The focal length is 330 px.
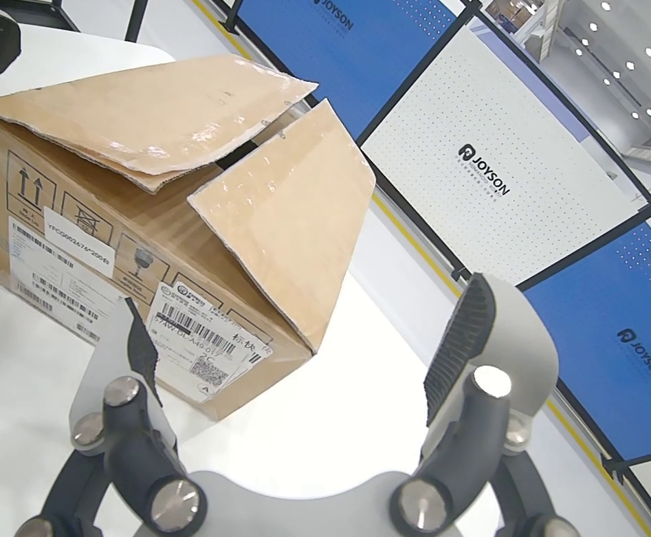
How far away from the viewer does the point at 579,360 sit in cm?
220.8

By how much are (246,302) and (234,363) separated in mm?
66

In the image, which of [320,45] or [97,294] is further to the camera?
[320,45]

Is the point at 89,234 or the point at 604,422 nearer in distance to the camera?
the point at 89,234

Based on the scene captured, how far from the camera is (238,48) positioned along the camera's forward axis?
2382mm

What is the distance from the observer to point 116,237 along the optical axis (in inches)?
7.80

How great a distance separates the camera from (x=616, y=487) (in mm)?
2221

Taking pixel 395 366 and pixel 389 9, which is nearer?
pixel 395 366

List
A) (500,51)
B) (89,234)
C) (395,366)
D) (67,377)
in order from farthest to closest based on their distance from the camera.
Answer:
(500,51)
(395,366)
(67,377)
(89,234)

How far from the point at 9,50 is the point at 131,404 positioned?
38.1cm

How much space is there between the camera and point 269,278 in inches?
8.12

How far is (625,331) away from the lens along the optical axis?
2028 millimetres

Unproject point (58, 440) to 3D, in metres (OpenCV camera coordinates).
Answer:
(-0.201, 0.131, 0.235)

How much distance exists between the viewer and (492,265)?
2.325 m

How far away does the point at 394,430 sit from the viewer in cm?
43.1

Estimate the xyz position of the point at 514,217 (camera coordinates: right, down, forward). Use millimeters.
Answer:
(1216, -306, 2173)

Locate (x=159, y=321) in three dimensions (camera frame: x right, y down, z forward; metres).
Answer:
(-0.122, 0.041, 0.237)

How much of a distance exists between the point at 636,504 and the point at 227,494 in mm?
3503

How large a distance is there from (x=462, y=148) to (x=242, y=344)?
7.675 feet

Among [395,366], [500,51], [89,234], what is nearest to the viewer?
[89,234]

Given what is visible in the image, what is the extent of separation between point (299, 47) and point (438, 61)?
1030 mm

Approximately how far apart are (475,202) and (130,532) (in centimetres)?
241.4

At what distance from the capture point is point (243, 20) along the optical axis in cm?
249.3
